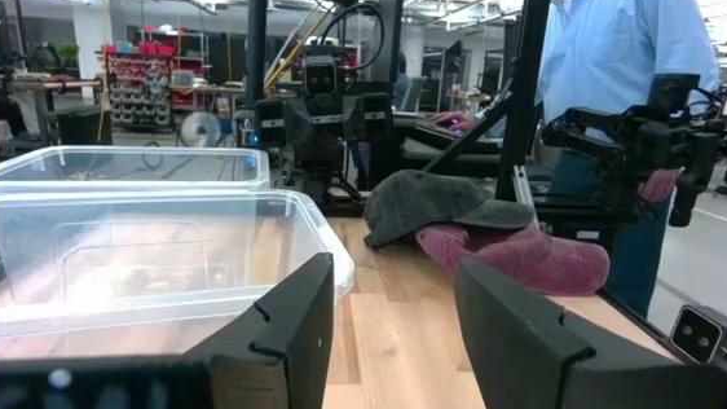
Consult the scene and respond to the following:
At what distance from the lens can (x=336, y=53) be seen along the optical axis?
1.896 feet

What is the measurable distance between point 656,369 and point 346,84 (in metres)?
0.569

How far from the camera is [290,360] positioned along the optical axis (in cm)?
6.2

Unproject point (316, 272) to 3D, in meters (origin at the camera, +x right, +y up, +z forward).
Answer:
(-0.010, -0.015, 0.092)

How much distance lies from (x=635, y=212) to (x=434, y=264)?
1.299 ft

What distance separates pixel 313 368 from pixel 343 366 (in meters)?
0.296

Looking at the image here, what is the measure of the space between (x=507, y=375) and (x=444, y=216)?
1.444 feet

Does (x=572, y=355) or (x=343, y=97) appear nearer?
(x=572, y=355)

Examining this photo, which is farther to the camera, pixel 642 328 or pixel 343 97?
pixel 343 97

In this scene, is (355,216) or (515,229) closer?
(515,229)

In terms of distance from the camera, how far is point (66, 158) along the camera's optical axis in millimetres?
428

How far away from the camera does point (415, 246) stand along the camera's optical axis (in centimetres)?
58.4

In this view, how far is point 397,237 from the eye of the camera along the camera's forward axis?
543 mm

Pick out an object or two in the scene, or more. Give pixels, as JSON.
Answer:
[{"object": "light blue shirt", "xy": [629, 42]}]

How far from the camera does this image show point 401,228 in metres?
0.531

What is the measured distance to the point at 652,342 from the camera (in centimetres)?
40.5

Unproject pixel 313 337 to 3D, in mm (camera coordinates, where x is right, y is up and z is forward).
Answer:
(-9, -24, 77)

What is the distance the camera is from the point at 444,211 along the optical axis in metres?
0.514
